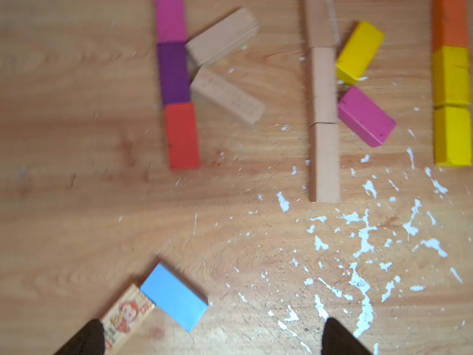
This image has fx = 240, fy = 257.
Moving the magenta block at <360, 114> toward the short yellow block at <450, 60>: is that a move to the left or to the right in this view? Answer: Right.
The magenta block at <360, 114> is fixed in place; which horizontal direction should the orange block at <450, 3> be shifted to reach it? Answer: Left.
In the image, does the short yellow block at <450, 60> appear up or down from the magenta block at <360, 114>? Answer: Up.
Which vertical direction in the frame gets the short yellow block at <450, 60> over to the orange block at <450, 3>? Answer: Up.
